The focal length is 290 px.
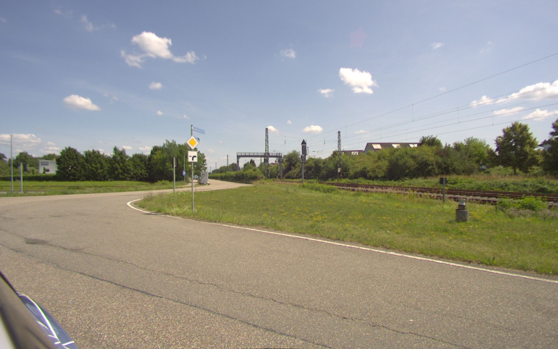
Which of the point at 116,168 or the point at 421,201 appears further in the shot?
the point at 116,168

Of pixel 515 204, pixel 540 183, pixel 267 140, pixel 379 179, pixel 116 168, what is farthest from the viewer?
pixel 116 168

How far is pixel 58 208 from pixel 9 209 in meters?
2.05

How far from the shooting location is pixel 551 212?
37.5 feet

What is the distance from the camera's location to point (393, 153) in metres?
59.4

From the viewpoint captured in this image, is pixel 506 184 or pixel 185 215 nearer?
pixel 185 215

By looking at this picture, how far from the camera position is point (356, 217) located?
10.4 m

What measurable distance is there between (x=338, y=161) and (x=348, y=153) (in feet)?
26.7

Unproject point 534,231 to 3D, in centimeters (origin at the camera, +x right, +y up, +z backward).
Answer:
(709, -154, -790)

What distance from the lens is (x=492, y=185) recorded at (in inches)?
1203

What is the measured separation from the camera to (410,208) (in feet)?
50.8

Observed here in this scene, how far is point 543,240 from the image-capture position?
6.72 metres

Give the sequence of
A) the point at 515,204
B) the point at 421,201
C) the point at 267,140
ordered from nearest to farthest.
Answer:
the point at 515,204 < the point at 421,201 < the point at 267,140

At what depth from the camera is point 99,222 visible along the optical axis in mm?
8859

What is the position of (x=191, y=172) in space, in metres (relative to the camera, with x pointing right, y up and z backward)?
(-21.31, 0.33, -74.64)

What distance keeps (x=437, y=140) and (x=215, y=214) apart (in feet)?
193

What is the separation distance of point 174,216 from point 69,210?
5.60 meters

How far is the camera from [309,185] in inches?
1455

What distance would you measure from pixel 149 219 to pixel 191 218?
4.34 ft

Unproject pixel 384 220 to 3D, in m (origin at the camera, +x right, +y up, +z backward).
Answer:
(3.52, -1.48, -9.33)

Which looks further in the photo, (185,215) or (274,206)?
(274,206)

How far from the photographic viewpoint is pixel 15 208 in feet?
43.7

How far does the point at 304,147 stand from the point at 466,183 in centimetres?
1972
